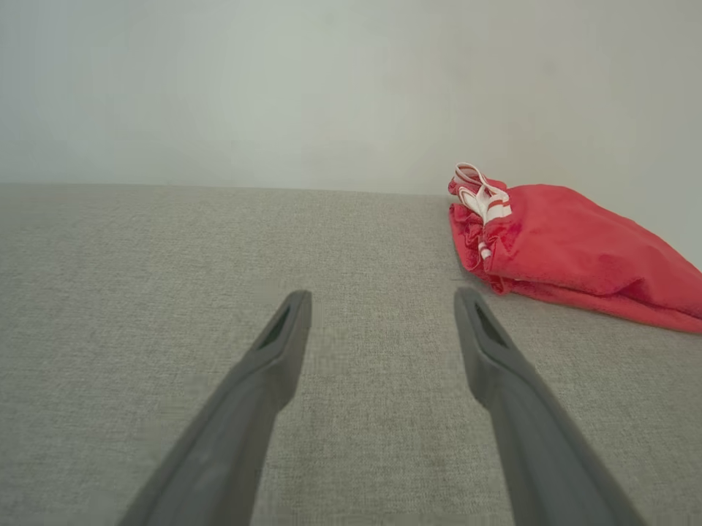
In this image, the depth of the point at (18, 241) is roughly 0.28 m.
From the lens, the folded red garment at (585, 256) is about 0.23 m away.
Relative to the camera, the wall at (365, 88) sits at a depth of 0.48 m.
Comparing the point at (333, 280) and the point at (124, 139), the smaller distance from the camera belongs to the point at (333, 280).
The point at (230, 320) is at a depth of 0.22 m.
